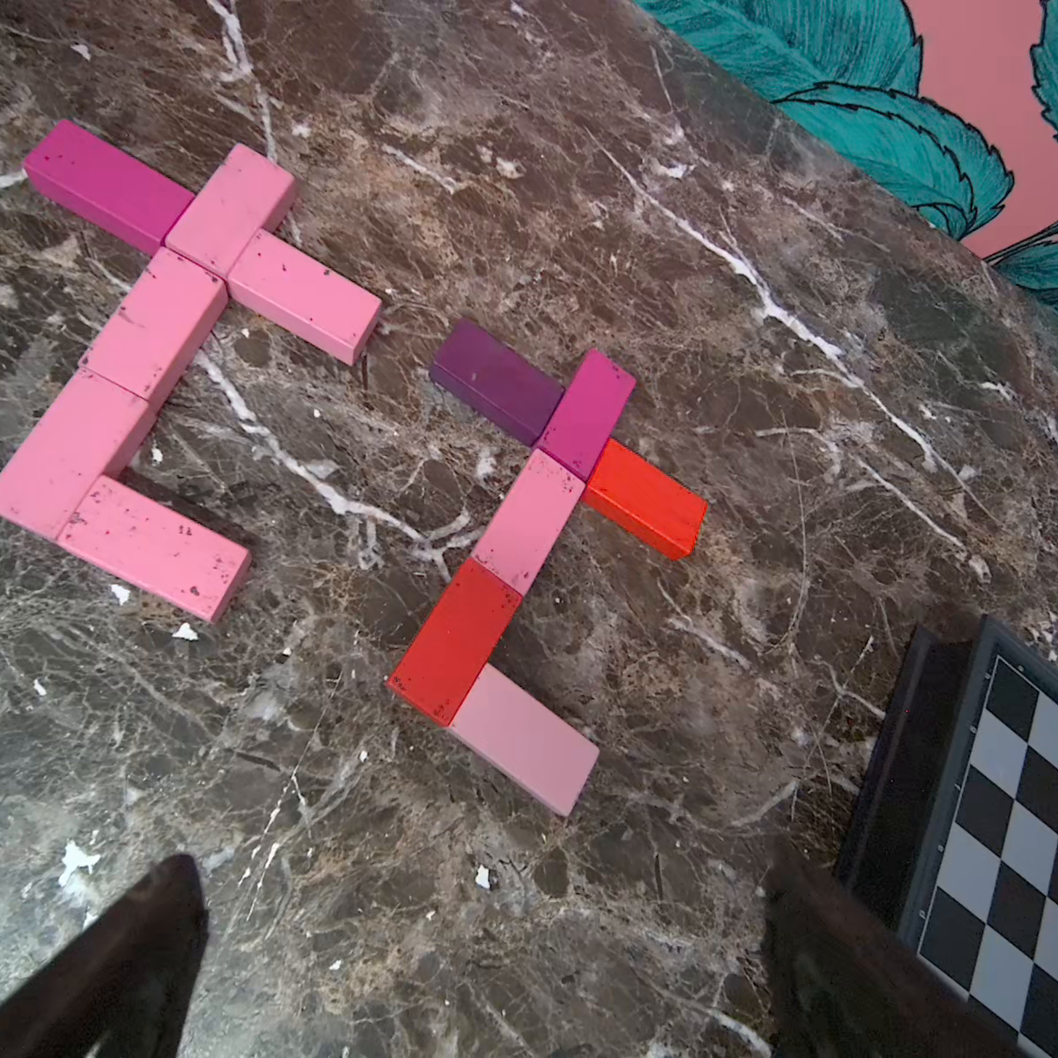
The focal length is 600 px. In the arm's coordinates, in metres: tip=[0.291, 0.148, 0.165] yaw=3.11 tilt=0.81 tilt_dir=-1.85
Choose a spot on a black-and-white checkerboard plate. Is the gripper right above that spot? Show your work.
Black-and-white checkerboard plate: pixel (1044, 871)
Spot straight below the gripper: (384, 802)
Offset right in the image ≈ 0.300 m
Offset up in the image ≈ -0.029 m
Image right, in the arm's axes = (cos(yaw), sin(yaw)) = (cos(3.11), sin(3.11)) = (-1.000, 0.032)
Image up, in the arm's axes = (-sin(yaw), cos(yaw)) = (-0.032, -1.000)
Move = offset right * image right + offset up * image up = 0.300 * (-1.000, 0.032) + (-0.029) * (-0.032, -1.000) = (-0.299, 0.039) m
Goal = tip + move = (0.291, 0.148) + (-0.299, 0.039) = (-0.008, 0.187) m
Length of the move = sqrt((-0.299)^2 + 0.039^2) = 0.302 m
Lined up (within 0.02 m)? 0.302 >= 0.02, so no
